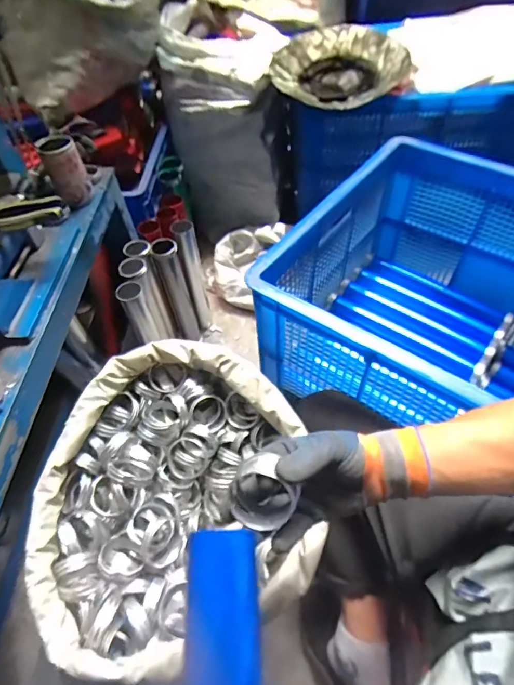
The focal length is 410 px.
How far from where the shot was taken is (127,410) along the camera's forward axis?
1.996ft

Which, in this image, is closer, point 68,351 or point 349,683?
point 349,683

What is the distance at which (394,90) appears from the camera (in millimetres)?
939

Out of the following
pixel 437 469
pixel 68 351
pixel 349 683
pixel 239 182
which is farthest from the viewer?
pixel 239 182

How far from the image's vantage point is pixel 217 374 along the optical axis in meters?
0.624

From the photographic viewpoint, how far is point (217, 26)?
1252mm

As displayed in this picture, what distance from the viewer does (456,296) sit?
0.974m

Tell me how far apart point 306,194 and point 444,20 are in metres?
0.521

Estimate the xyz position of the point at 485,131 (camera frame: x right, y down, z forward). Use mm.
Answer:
(569, -526, 1002)

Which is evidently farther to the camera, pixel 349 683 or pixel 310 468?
pixel 349 683

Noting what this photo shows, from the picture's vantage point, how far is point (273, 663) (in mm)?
753

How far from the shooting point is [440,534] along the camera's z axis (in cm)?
49.6

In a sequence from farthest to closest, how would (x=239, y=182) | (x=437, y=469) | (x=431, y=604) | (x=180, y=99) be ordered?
(x=239, y=182)
(x=180, y=99)
(x=431, y=604)
(x=437, y=469)

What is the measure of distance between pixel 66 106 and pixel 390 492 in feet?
3.348

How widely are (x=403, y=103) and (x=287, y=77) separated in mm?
291

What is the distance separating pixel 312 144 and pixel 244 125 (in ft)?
0.628

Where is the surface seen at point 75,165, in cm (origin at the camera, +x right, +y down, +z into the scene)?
(-32.8, -32.1, 72.1)

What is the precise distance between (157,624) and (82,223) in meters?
0.635

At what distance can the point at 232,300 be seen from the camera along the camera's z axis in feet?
4.007

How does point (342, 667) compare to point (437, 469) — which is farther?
point (342, 667)

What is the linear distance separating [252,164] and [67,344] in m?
0.717

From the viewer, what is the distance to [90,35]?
33.85 inches

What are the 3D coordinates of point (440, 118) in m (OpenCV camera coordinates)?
(0.446, -0.547, 0.977)
